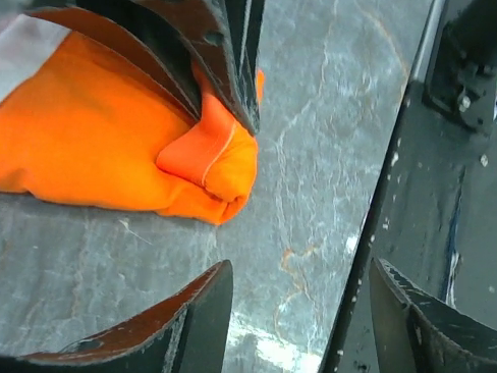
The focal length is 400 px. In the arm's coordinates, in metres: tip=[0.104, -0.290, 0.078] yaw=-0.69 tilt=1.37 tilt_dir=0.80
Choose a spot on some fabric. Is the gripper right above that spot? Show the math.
Fabric: pixel (77, 127)
Spot straight below the gripper: (255, 315)
Error right in the image ≈ -0.096 m
Error up in the image ≈ 0.071 m
Image right, in the arm's axes = (cos(yaw), sin(yaw)) = (cos(-0.69), sin(-0.69)) = (0.771, -0.637)
Image up, in the arm's axes = (-sin(yaw), cos(yaw)) = (0.637, 0.771)
Move = error right × image right + error up × image up = -0.096 × (0.771, -0.637) + 0.071 × (0.637, 0.771) = (-0.029, 0.116) m
Goal = tip + move = (0.104, -0.290) + (-0.029, 0.116) = (0.075, -0.174) m
Length of the move = √((-0.029)² + 0.116²) = 0.120 m
Lined up (within 0.02 m)? 0.120 ≥ 0.02, so no
